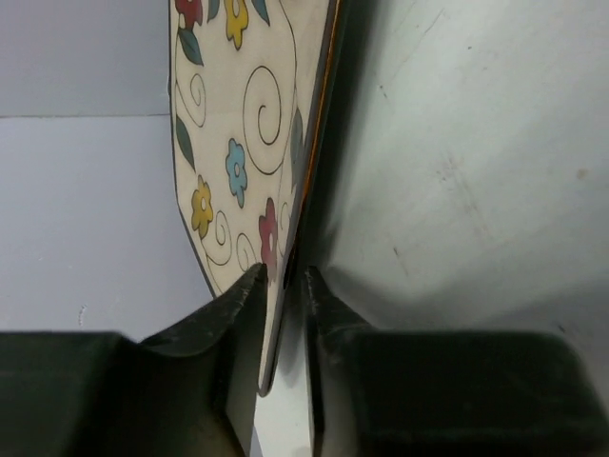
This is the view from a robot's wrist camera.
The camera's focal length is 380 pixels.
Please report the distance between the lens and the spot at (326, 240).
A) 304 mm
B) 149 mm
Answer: B
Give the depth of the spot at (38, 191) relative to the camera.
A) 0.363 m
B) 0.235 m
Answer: A
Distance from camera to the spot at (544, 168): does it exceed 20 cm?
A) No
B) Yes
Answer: A
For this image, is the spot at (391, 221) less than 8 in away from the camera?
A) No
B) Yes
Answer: B
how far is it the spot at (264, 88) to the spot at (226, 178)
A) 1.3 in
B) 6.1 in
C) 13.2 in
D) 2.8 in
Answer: D
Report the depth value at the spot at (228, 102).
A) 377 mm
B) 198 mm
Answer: B
